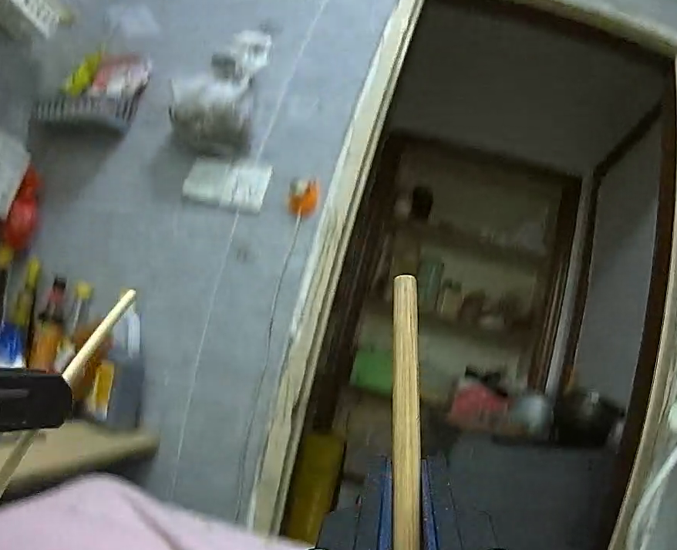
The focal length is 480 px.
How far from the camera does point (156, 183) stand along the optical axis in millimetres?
931

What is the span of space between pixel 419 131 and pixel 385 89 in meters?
1.361

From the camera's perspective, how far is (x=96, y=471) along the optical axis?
68.2cm

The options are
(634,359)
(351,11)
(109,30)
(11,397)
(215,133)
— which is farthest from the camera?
(634,359)

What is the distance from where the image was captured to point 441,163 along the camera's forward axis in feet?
7.489

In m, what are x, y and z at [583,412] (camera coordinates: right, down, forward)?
(0.670, 0.365, 1.138)

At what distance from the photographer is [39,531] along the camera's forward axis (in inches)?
13.24

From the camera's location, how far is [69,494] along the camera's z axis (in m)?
0.434

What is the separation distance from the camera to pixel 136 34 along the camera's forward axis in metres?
1.043

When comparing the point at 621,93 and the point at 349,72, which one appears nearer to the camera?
the point at 349,72

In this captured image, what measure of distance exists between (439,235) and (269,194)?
4.688ft

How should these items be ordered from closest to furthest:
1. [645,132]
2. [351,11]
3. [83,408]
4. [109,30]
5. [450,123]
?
[83,408]
[351,11]
[109,30]
[645,132]
[450,123]

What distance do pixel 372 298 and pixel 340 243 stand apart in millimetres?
1294

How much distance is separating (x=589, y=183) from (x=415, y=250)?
0.896 metres

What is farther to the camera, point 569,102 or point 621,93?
point 569,102

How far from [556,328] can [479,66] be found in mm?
1159

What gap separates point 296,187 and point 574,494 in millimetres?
1029

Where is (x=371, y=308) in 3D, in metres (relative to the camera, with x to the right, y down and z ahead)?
(0.149, 0.151, 2.160)

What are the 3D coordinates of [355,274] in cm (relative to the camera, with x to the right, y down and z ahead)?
(7.9, -0.4, 218.7)

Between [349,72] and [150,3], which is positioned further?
[150,3]

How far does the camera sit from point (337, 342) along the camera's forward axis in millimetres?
2052

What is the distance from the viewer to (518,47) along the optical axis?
152.2 centimetres

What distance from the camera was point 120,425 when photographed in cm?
76.2
